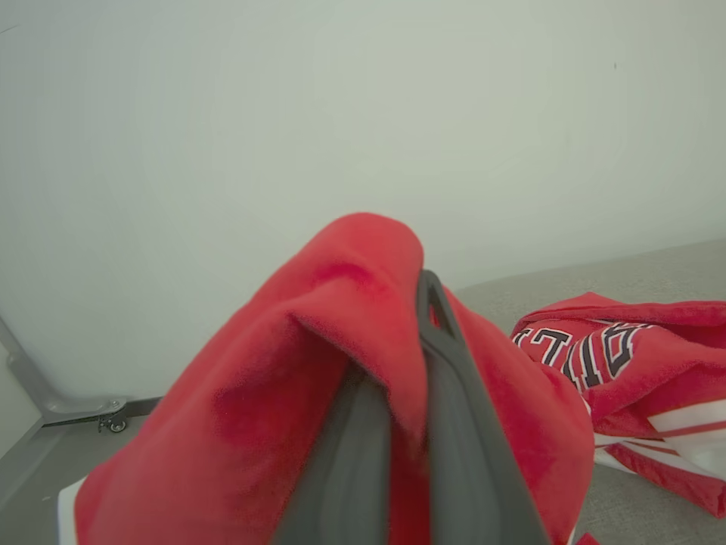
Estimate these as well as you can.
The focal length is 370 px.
Not the pixel distance, the real one: how far is the spot at pixel (379, 203) from the spot at pixel (349, 107) in millimeters? 179 mm
Not the pixel distance, the real one: how far is the spot at pixel (247, 70) from the spot at pixel (687, 154) in millimeters? 811 mm
Not the pixel distance, the real one: how far is the spot at pixel (553, 194) from the spot at pixel (499, 55) in millimeters? 269 mm
Farther one, the spot at pixel (379, 203) or the spot at pixel (499, 55)? the spot at pixel (379, 203)
What's the camera depth reading for the spot at pixel (349, 107) in millimeters? 687 mm
